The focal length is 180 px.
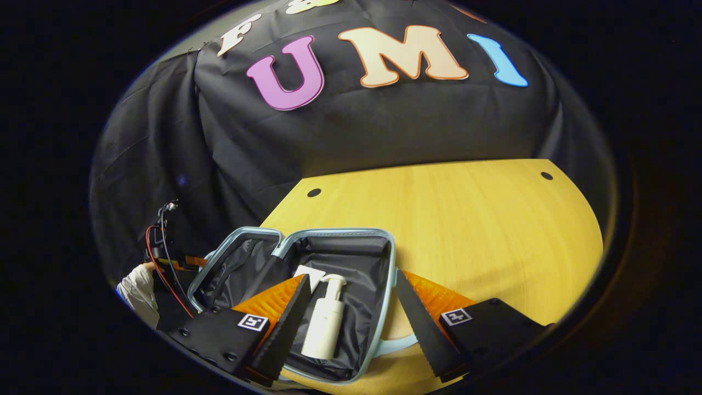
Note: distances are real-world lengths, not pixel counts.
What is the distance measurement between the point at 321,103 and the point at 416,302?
2.101 ft

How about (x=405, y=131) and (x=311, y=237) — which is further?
(x=405, y=131)

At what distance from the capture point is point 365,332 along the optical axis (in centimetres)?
20.2

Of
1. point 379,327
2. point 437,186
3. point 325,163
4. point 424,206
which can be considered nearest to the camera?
point 379,327

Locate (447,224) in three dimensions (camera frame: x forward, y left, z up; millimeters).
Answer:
(364, -222, -60)

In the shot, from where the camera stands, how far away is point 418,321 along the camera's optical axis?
3.04 inches

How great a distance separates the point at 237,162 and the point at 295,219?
51.3cm

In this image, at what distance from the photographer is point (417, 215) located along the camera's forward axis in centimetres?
41.5

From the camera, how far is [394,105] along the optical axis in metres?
0.48

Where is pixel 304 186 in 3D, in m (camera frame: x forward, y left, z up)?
(0.711, 0.199, 0.072)

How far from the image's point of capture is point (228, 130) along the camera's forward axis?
0.61m

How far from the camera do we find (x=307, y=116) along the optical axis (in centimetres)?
54.9

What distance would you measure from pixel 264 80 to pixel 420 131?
0.64 m

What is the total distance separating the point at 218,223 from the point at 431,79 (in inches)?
46.41

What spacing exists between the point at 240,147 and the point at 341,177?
52.0 cm

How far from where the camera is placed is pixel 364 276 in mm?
294

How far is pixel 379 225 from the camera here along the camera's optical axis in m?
0.42

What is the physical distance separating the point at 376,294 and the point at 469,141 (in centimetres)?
62.3

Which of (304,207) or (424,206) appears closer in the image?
(424,206)

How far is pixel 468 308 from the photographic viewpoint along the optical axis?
0.211ft

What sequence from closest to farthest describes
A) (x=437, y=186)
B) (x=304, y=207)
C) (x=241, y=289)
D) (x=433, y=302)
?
(x=433, y=302), (x=241, y=289), (x=437, y=186), (x=304, y=207)

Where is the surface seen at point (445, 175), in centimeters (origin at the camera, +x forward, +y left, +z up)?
(52.7, -31.3, 10.2)
